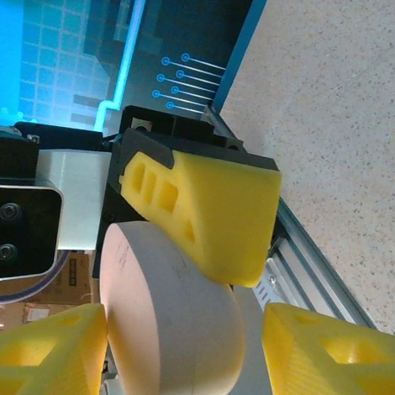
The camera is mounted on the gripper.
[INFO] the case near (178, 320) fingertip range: 2.2 cm.
